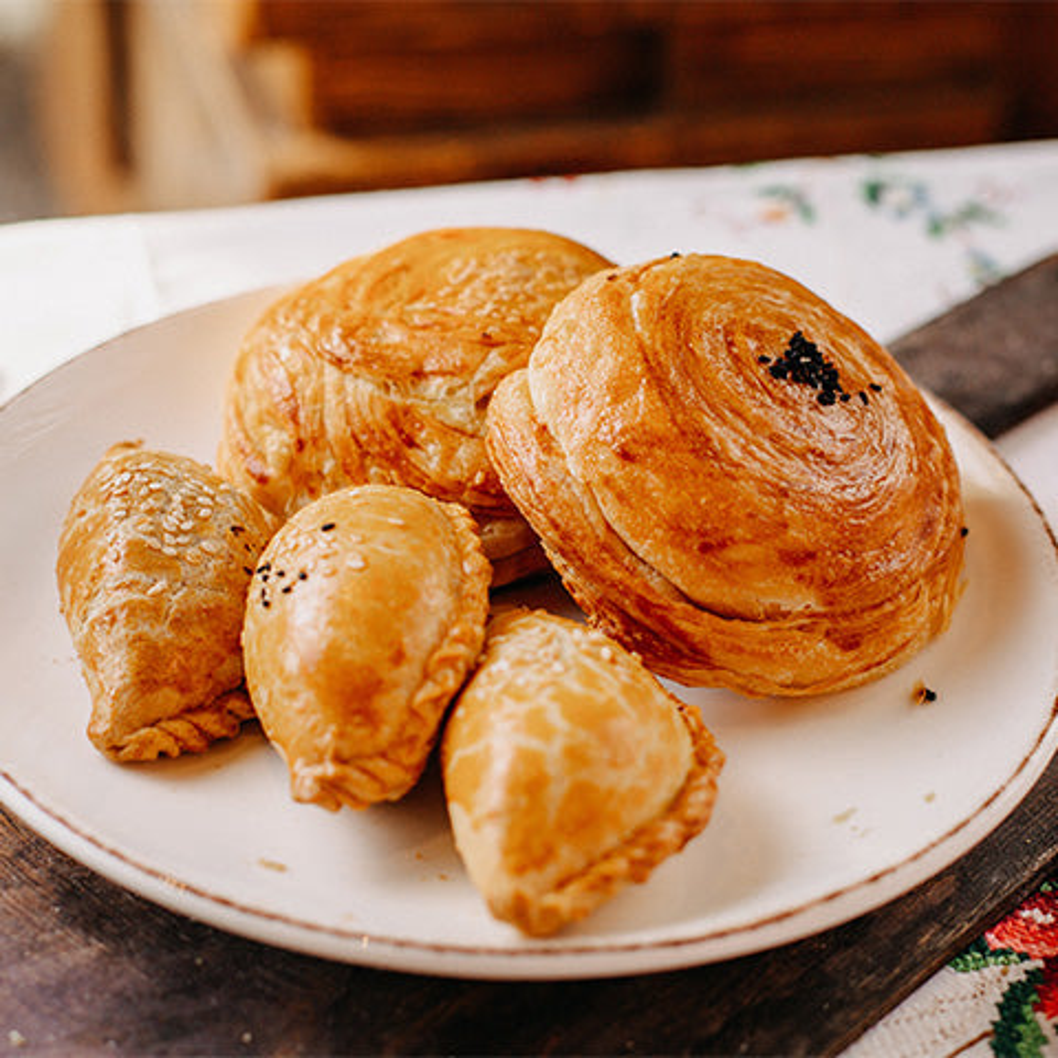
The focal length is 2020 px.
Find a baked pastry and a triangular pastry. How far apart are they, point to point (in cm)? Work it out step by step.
Baked pastry: at (732, 477), depth ≈ 46.7 cm
Triangular pastry: at (569, 770), depth ≈ 40.9 cm
Offset in the image plane ≈ 7.2 cm
Depth offset = 46.7 - 40.9 = 5.8 cm
Total distance = sqrt(offset in the image plane^2 + depth offset^2) = sqrt(7.2^2 + 5.8^2) = 9.2 cm
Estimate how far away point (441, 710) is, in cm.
42.9
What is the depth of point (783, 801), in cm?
45.3
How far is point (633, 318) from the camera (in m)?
0.487
